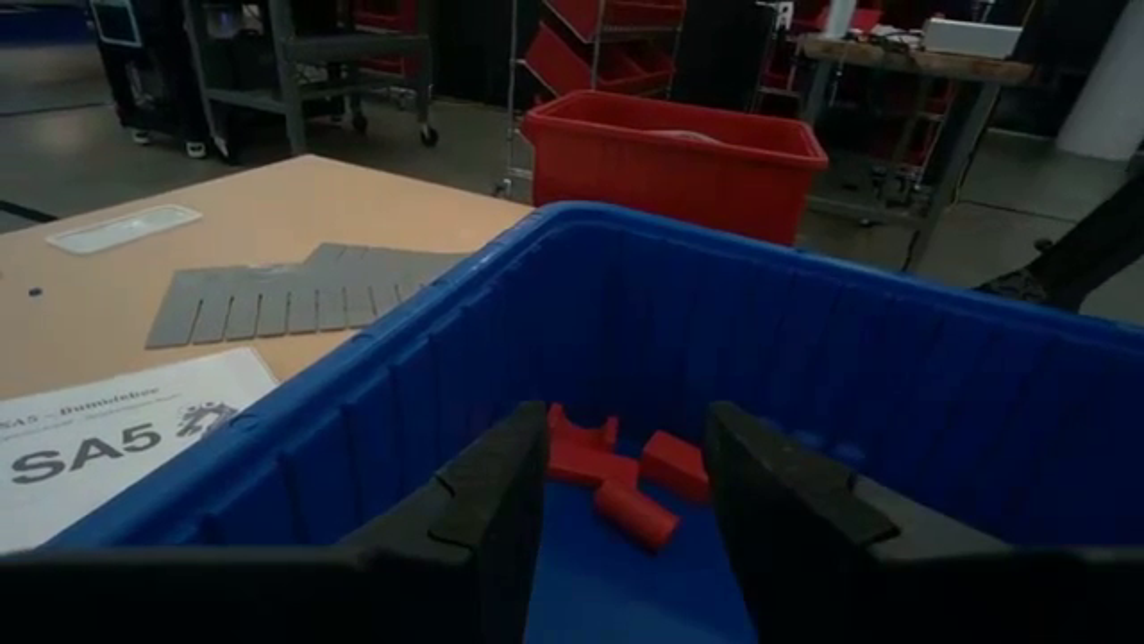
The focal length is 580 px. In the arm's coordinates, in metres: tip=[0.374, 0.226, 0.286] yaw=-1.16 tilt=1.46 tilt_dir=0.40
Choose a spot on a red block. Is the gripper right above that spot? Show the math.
Red block: pixel (672, 457)
Going straight down, the gripper lands: below the picture
Offset right in the picture ≈ 0.086 m
Offset up in the picture ≈ 0.278 m
Picture right, in the arm's axes = (cos(yaw), sin(yaw)) = (cos(-1.16), sin(-1.16)) = (0.399, -0.917)
Picture up, in the arm's axes = (-sin(yaw), cos(yaw)) = (0.917, 0.399)
Move = offset right * picture right + offset up * picture up = 0.086 * (0.399, -0.917) + 0.278 * (0.917, 0.399) = (0.289, 0.032) m
Target = tip + move = (0.374, 0.226) + (0.289, 0.032) = (0.663, 0.258) m
Length of the move = sqrt(0.289^2 + 0.032^2) = 0.291 m
Lined up (within 0.02 m)? 0.291 >= 0.02, so no
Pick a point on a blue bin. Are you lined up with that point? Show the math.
Blue bin: pixel (630, 313)
Going straight down, the gripper lands: below the picture
Offset right in the picture ≈ 0.041 m
Offset up in the picture ≈ 0.315 m
Picture right, in the arm's axes = (cos(yaw), sin(yaw)) = (cos(-1.16), sin(-1.16)) = (0.399, -0.917)
Picture up, in the arm's axes = (-sin(yaw), cos(yaw)) = (0.917, 0.399)
Move = offset right * picture right + offset up * picture up = 0.041 * (0.399, -0.917) + 0.315 * (0.917, 0.399) = (0.305, 0.088) m
Target = tip + move = (0.374, 0.226) + (0.305, 0.088) = (0.679, 0.314) m
Length of the move = sqrt(0.305^2 + 0.088^2) = 0.317 m
Lined up (within 0.02 m)? 0.317 >= 0.02, so no
